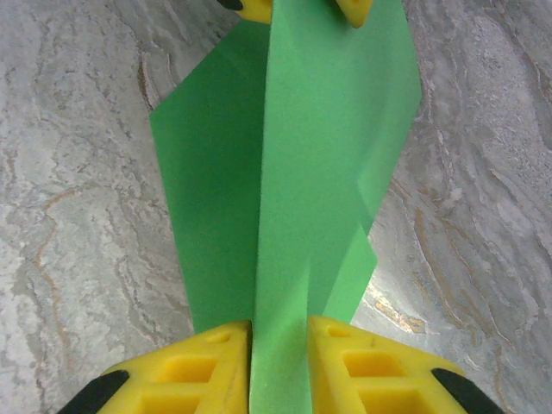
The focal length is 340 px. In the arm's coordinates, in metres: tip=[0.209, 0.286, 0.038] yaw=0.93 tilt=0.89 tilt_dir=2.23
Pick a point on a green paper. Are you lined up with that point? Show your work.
Green paper: pixel (279, 146)
Going straight down, the gripper lands at: (281, 334)
Gap right in the image ≈ -0.008 m
Gap up in the image ≈ 0.044 m
Image right, in the arm's axes = (cos(yaw), sin(yaw)) = (cos(0.93), sin(0.93)) = (0.598, 0.802)
Image up, in the arm's axes = (-sin(yaw), cos(yaw)) = (-0.802, 0.598)
Move = gap right · image right + gap up · image up = -0.008 · (0.598, 0.802) + 0.044 · (-0.802, 0.598) = (-0.040, 0.020) m
Goal = tip + move = (0.209, 0.286) + (-0.040, 0.020) = (0.169, 0.306) m
Distance to move = √((-0.040)² + 0.020²) = 0.045 m
Lined up (within 0.02 m)? 0.045 ≥ 0.02, so no
